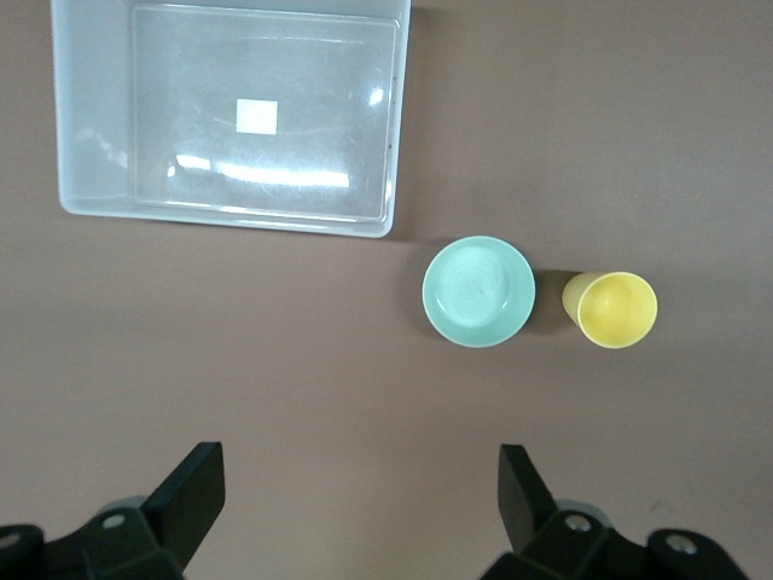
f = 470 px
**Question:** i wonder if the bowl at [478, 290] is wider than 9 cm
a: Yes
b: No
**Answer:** a

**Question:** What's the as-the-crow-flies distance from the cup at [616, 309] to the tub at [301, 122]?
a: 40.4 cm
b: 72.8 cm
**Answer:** a

